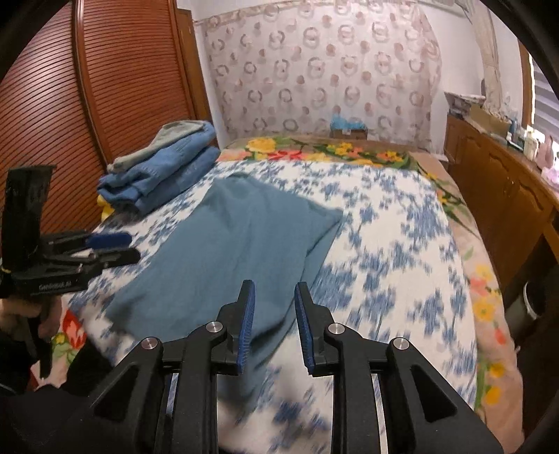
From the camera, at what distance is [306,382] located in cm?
14.2

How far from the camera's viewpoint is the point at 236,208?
323 mm

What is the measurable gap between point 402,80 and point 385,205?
1.92 metres

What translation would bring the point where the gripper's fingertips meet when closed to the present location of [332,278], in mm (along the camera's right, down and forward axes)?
(61, 13, 88)

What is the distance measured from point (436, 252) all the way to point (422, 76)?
6.684 feet

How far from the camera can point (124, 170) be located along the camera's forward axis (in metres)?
0.34

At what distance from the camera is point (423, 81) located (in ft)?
3.96

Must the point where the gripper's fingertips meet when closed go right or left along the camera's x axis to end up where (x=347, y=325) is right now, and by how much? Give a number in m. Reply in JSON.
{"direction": "right", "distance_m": 0.066}

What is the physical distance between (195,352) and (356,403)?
53 millimetres

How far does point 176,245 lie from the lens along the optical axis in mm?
282

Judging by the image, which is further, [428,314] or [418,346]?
[428,314]

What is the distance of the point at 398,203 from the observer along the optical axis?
0.29 metres

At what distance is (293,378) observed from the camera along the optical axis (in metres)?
0.15

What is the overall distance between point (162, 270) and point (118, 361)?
0.440ft

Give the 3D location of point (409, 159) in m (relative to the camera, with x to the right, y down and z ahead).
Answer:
(0.799, -0.426, 1.034)

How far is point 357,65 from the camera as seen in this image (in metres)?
1.39

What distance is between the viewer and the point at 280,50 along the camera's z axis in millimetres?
1493

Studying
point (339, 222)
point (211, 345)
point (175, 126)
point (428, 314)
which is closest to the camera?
point (211, 345)

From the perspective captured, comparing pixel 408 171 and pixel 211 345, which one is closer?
pixel 211 345

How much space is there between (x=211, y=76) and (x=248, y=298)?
2.51 m

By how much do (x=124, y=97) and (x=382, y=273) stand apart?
3.999 feet

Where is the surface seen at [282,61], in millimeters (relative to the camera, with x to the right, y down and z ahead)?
(84, -1604, 1568)

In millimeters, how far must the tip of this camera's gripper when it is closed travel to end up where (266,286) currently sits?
90

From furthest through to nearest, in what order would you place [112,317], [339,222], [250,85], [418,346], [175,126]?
[250,85] → [175,126] → [339,222] → [112,317] → [418,346]

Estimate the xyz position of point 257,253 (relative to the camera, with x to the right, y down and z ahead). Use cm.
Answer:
(-1.9, 2.5, 25.5)

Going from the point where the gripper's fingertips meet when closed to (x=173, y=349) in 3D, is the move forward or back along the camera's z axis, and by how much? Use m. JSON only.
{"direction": "back", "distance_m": 0.063}

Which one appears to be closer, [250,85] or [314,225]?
[314,225]
